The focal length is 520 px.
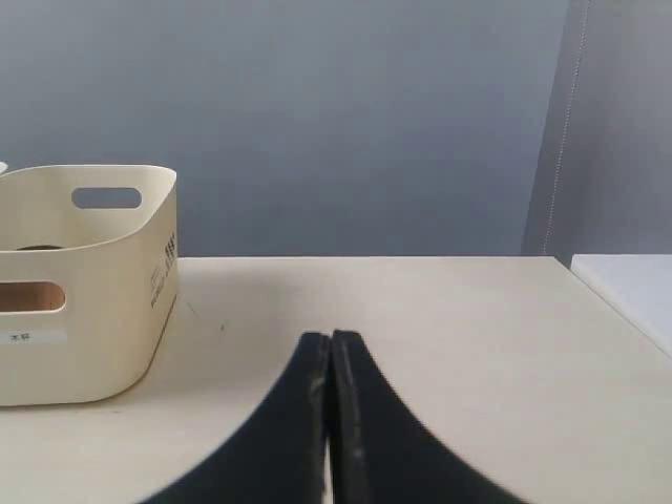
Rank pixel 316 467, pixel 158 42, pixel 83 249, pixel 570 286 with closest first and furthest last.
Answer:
pixel 316 467 < pixel 83 249 < pixel 570 286 < pixel 158 42

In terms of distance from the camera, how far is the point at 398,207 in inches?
38.92

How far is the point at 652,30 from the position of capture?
2.526ft

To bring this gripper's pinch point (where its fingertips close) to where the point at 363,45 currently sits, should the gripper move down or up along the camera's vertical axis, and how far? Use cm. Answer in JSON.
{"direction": "up", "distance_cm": 34.2}

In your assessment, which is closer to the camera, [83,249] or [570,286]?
[83,249]

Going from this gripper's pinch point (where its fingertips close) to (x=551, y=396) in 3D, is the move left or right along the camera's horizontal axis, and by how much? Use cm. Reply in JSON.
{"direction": "right", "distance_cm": 18.9}

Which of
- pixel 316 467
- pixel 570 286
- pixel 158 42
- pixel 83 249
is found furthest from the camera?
pixel 158 42

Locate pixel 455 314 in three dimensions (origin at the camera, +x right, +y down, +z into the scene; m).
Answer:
(0.134, 0.093, 0.578)

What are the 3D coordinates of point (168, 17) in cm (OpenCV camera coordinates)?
(-26.5, -34.1, 83.2)

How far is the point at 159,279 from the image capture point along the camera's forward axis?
1.607 feet

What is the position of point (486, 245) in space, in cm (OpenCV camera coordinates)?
(30.3, 2.9, 103.4)

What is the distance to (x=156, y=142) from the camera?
3.007ft

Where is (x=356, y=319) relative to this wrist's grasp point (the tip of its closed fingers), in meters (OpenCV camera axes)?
(0.024, 0.065, 0.443)

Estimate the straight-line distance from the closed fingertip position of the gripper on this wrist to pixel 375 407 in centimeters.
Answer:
3.7

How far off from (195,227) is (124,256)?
1.941 feet

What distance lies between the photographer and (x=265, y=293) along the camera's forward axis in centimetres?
61.3

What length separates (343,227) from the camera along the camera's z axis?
39.40 inches

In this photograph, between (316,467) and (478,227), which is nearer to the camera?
(316,467)

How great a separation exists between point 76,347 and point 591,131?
833 mm

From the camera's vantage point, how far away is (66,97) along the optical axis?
875mm

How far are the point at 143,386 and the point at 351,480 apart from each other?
431 millimetres

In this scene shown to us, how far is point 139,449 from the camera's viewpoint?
0.385 m

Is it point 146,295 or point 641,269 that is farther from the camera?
point 641,269

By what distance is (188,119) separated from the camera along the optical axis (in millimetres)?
903

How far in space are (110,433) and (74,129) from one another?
2.156 ft

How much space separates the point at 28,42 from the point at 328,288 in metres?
0.644

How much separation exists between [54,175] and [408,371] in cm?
44.0
